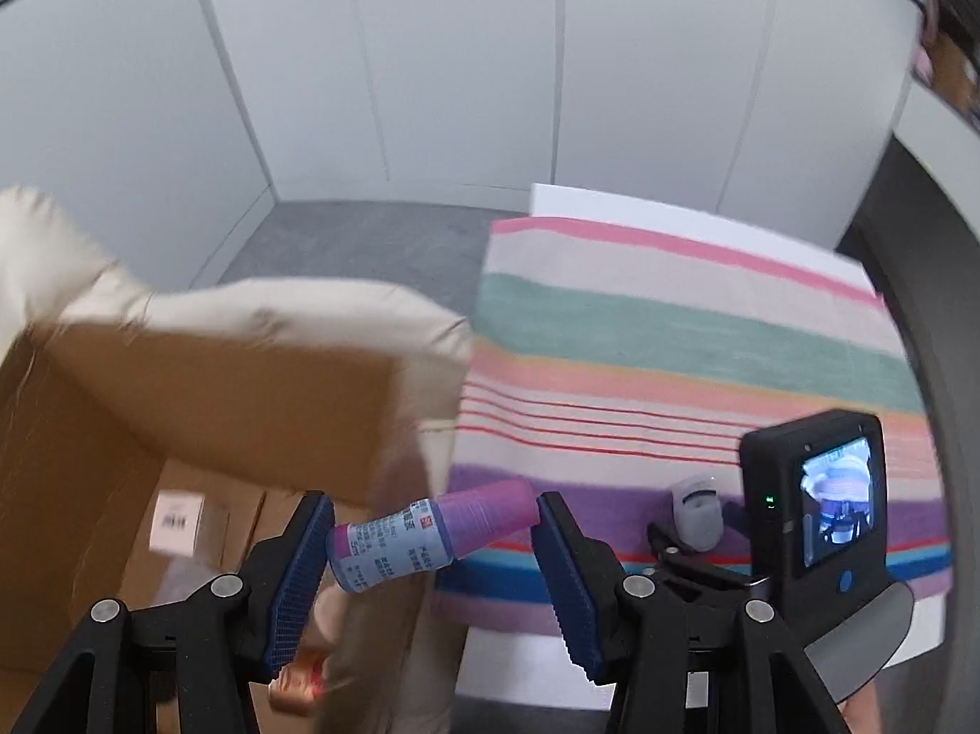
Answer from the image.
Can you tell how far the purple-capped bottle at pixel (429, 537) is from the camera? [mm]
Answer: Roughly 107 mm.
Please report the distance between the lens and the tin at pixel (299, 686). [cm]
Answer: Roughly 26.5 cm.
